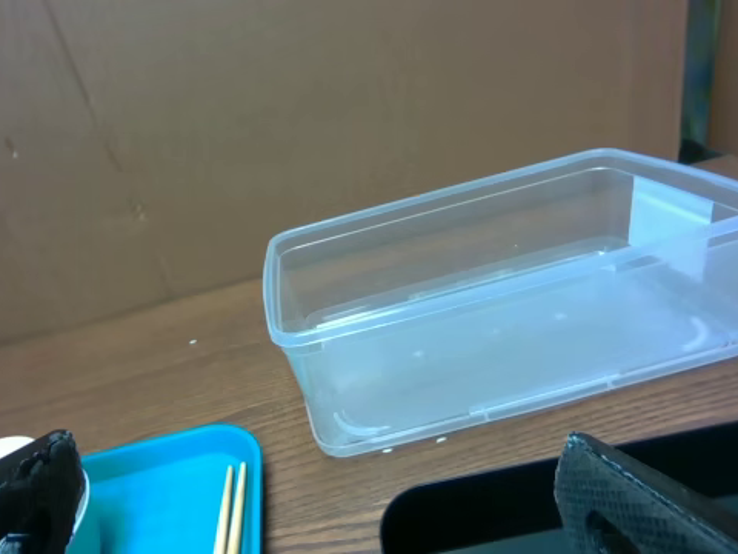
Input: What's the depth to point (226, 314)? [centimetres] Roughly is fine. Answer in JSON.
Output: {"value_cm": 56}
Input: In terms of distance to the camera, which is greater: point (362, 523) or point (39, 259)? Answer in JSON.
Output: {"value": "point (39, 259)"}
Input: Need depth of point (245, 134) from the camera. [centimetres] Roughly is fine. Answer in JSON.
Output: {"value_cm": 55}
